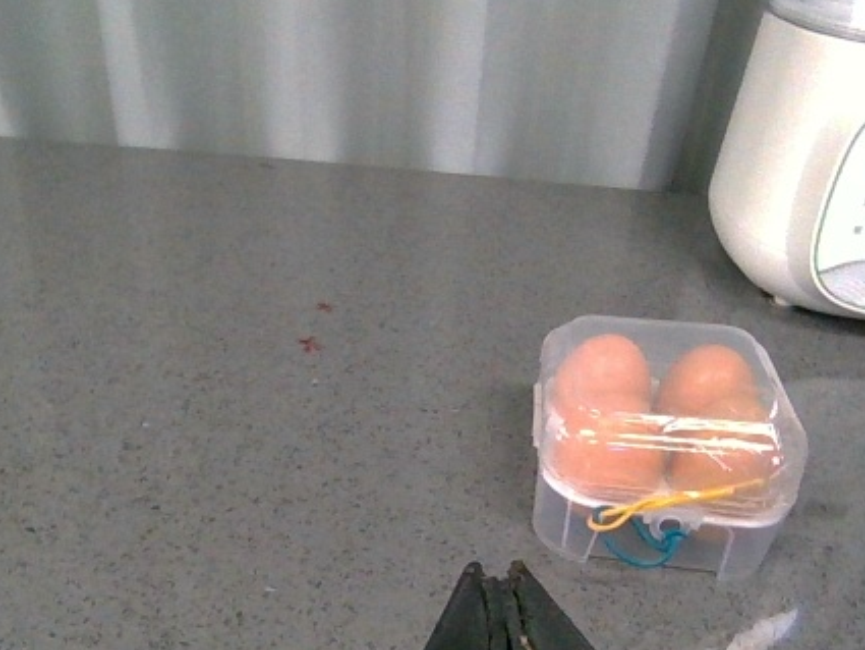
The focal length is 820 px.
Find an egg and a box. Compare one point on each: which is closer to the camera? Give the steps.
Egg: pixel (711, 373), depth ≈ 33.9 cm
Box: pixel (670, 445), depth ≈ 30.1 cm
Compare the depths: 30.1 < 33.9
Closer: box
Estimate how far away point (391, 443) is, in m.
0.384
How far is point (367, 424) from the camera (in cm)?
39.4
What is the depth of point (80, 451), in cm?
36.4
